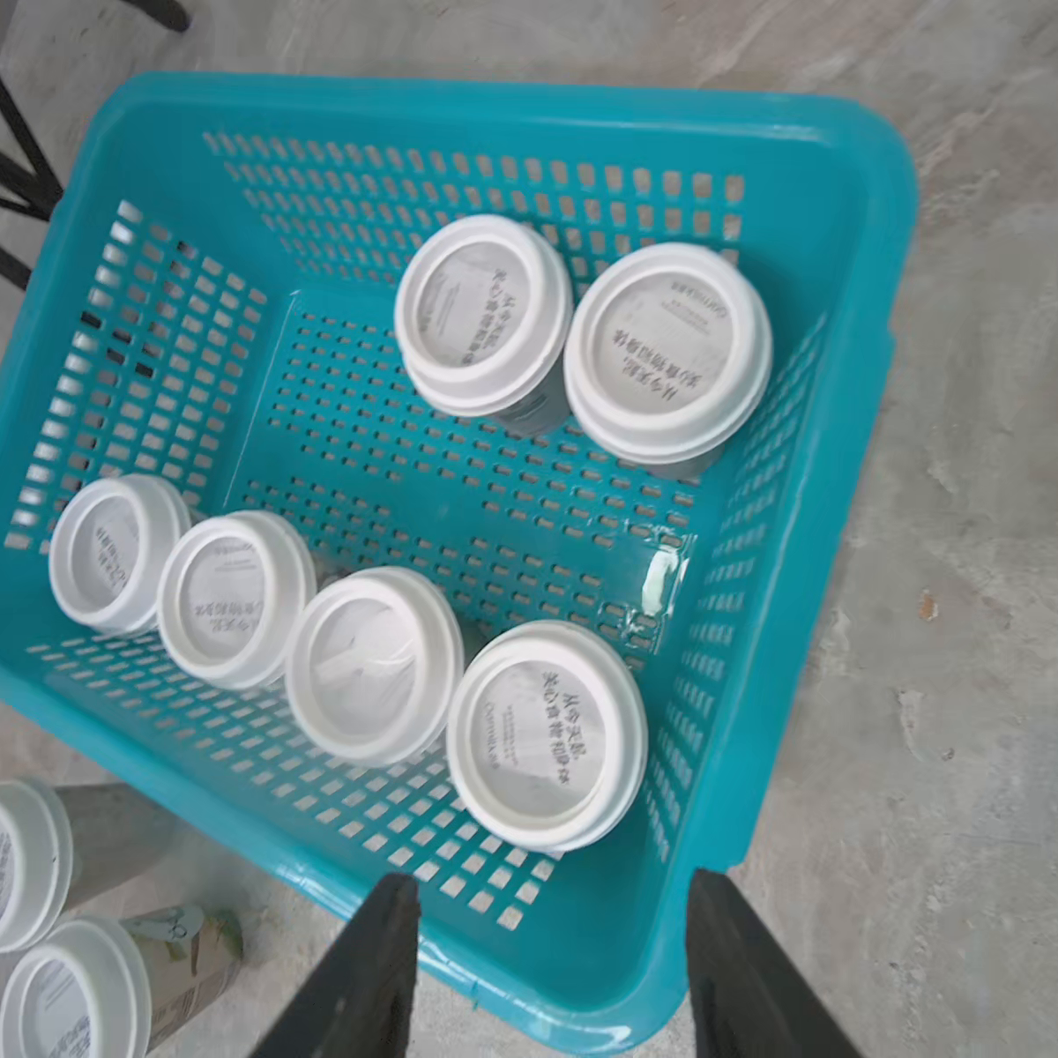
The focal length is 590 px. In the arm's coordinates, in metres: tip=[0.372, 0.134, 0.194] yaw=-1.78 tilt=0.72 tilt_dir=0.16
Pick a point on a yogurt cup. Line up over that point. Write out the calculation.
Yogurt cup: at (485, 284)
Spot straight below the gripper: (659, 783)
Gap right in the image ≈ -0.062 m
Gap up in the image ≈ 0.179 m
Image right, in the arm's axes = (cos(yaw), sin(yaw)) = (cos(-1.78), sin(-1.78)) = (-0.208, -0.978)
Image up, in the arm's axes = (-sin(yaw), cos(yaw)) = (0.978, -0.208)
Move = gap right × image right + gap up × image up = -0.062 × (-0.208, -0.978) + 0.179 × (0.978, -0.208) = (0.188, 0.023) m
Goal = tip + move = (0.372, 0.134) + (0.188, 0.023) = (0.560, 0.157) m
Length of the move = √(0.188² + 0.023²) = 0.189 m
Lined up to begin with (within 0.02 m)? 0.189 ≥ 0.02, so no
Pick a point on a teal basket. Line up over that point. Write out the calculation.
Teal basket: at (203, 361)
Spot straight below the gripper: (659, 783)
Gap right in the image ≈ -0.254 m
Gap up in the image ≈ 0.198 m
Image right, in the arm's axes = (cos(yaw), sin(yaw)) = (cos(-1.78), sin(-1.78)) = (-0.208, -0.978)
Image up, in the arm's axes = (-sin(yaw), cos(yaw)) = (0.978, -0.208)
Move = gap right × image right + gap up × image up = -0.254 × (-0.208, -0.978) + 0.198 × (0.978, -0.208) = (0.246, 0.207) m
Goal = tip + move = (0.372, 0.134) + (0.246, 0.207) = (0.618, 0.341) m
Length of the move = √(0.246² + 0.207²) = 0.322 m
Lined up to begin with (within 0.02 m)? 0.322 ≥ 0.02, so no
